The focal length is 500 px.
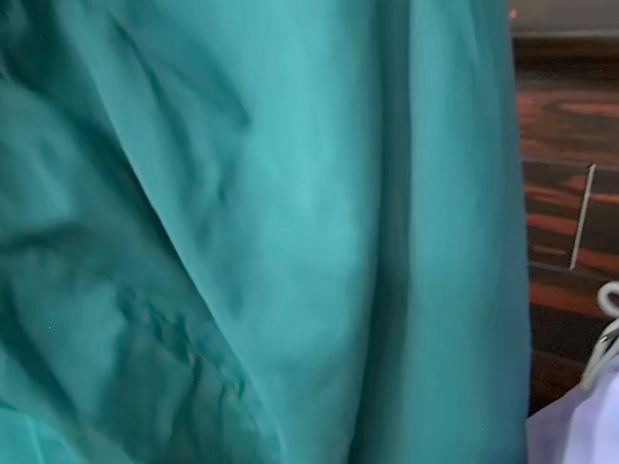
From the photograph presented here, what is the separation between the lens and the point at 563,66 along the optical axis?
506 millimetres

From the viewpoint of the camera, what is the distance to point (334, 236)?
0.14m

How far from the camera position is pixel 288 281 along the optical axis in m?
0.15

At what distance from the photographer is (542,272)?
1.908 ft

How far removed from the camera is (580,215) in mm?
536

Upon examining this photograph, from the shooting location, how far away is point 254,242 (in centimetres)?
15.0

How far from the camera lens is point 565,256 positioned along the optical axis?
0.56 meters
